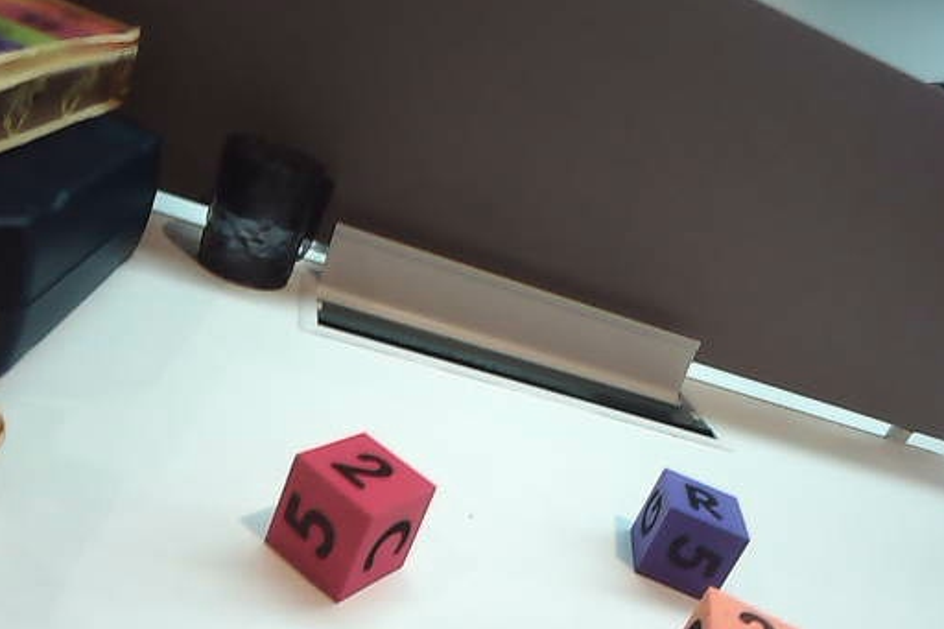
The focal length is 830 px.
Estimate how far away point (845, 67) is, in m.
0.726
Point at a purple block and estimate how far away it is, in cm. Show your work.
Location: (690, 535)
Opposite edges: (640, 512), (736, 560)
Apparent size = √((736 − 640)² + (560 − 512)²) = 107 px
True size ≈ 6.4 cm
Distance from the camera = focal length × true size / apparent size = 830 × 6.4 / 107 = 49.6 cm
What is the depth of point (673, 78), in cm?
71.1
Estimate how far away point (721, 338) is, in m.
0.855
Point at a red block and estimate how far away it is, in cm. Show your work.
Location: (345, 522)
Opposite edges: (301, 572), (393, 454)
Apparent size = √((393 − 301)² + (572 − 454)²) = 150 px
True size ≈ 6.9 cm
Distance from the camera = focal length × true size / apparent size = 830 × 6.9 / 150 = 38.2 cm
